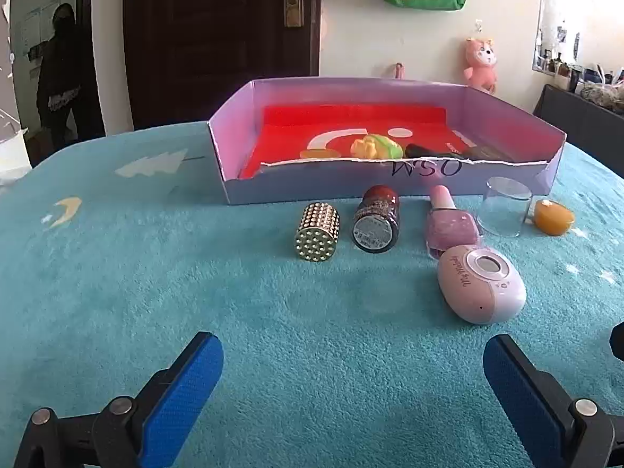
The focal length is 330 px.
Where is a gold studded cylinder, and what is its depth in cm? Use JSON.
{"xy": [317, 239], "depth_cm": 18.8}
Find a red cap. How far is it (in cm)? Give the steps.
Position in the image: (383, 193)
Endpoints: (366, 191), (398, 196)
Span in the image = √((398 - 366)² + (196 - 191)²) = 32 px
Real span ≈ 2.3 cm
Depth = focal length · real span / span in the image = 330 · 2.3 / 32 = 23.7 cm
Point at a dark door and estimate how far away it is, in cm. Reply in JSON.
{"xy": [227, 12], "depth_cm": 80.4}
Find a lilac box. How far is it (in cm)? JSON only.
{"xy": [327, 181], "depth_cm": 23.8}
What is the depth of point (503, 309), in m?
0.146
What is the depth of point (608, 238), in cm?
23.2
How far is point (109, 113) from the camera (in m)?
1.104
